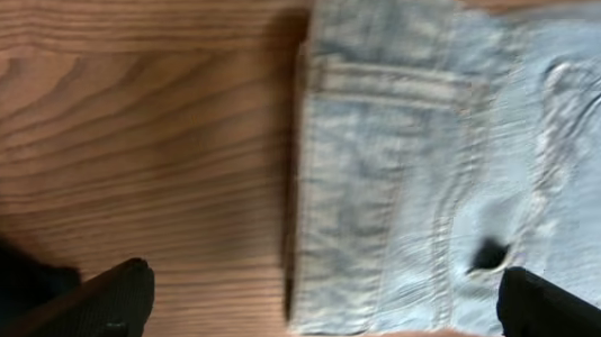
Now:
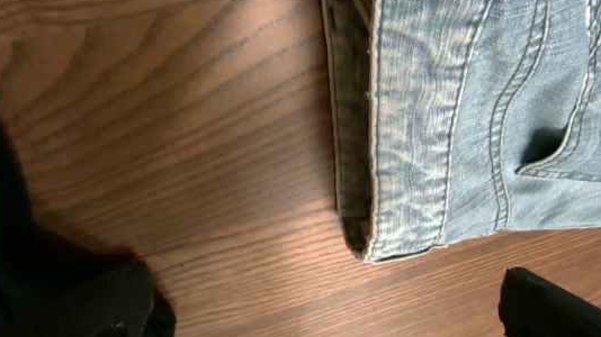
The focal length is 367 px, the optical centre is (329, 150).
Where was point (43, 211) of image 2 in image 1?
[1, 213]
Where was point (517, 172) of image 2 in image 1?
[467, 274]
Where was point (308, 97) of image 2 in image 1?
[270, 157]
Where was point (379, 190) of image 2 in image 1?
[302, 269]
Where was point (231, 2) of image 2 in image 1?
[211, 58]
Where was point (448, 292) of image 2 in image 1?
out of view
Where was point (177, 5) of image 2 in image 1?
[161, 52]
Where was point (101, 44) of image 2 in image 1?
[86, 74]
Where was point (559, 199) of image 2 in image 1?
hidden
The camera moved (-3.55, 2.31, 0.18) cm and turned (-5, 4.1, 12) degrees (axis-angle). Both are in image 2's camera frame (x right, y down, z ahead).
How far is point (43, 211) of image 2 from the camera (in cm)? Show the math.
Match in image 1: (1, 213)
Lens distortion: small
Without the rotation = (1, 213) rotated by (5, -4.1, -12) degrees = (-24, 256)
Parallax in x = -24 − 43 = -67 px
Pixels from centre = -24 − 329 = -353 px
Depth = (focal length × move right − pixels from centre × move ahead) ÷ parallax = (367 × (-3.55) − (-353) × 0.18) ÷ (-67) = (-1302.85 − (-63.54)) ÷ (-67) = -1239.31 ÷ (-67) = 18.5 cm
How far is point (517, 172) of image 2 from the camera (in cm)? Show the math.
Match in image 1: (467, 274)
Lens distortion: small
Without the rotation = (467, 274) rotated by (5, -4.1, -12) degrees = (454, 210)
Parallax in x = 454 − 517 = -63 px
Pixels from centre = 454 − 329 = 125 px
Depth = (focal length × move right − pixels from centre × move ahead) ÷ parallax = (367 × (-3.55) − 125 × 0.18) ÷ (-63) = (-1302.85 − 22.5) ÷ (-63) = -1325.35 ÷ (-63) = 21.0 cm
